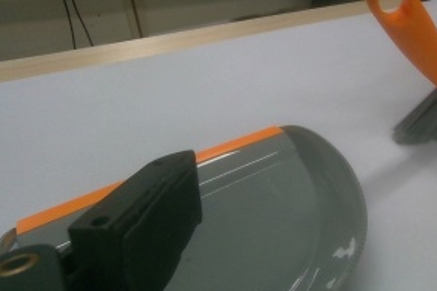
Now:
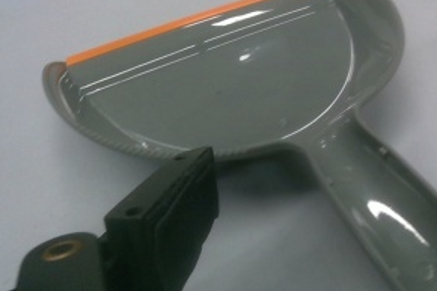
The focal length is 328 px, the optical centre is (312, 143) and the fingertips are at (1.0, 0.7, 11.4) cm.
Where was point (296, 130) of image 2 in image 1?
out of view
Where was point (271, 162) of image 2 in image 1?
out of view
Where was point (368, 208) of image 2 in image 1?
out of view
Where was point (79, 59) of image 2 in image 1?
[31, 224]
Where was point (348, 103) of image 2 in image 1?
[321, 279]
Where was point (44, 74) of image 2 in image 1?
out of view
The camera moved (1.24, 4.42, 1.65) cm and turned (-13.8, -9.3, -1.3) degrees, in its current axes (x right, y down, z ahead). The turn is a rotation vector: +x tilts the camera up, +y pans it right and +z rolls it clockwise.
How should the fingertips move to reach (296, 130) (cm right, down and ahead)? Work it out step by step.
Match in image 1: out of view, so can't triangulate
Estimated depth ≈ 16.3 cm
Right of the camera = (x - centre x) × depth / focal length = (296 - 312) × 16.3 / 328 = -0.8 cm
Down from the camera = (y - centre y) × depth / focal length = (130 - 143) × 16.3 / 328 = -0.6 cm
From the fingertips = (right, down, depth) - fingertips = (-0.8, -0.6, 16.3) - (1.0, 0.7, 11.4) = (-1.8, -1.3, 4.9) cm
Would the fingertips close on that exact spot? no
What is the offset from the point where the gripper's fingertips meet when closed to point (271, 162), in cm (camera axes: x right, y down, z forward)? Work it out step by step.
Match in image 1: out of view, so can't triangulate
Estimated depth ≈ 15.3 cm
Right of the camera = (x - centre x) × depth / focal length = (271 - 312) × 15.3 / 328 = -1.9 cm
Down from the camera = (y - centre y) × depth / focal length = (162 - 143) × 15.3 / 328 = 0.9 cm
From the fingertips = (right, down, depth) - fingertips = (-1.9, 0.9, 15.3) - (1.0, 0.7, 11.4) = (-2.9, 0.2, 3.9) cm
Would the fingertips close on that exact spot? no
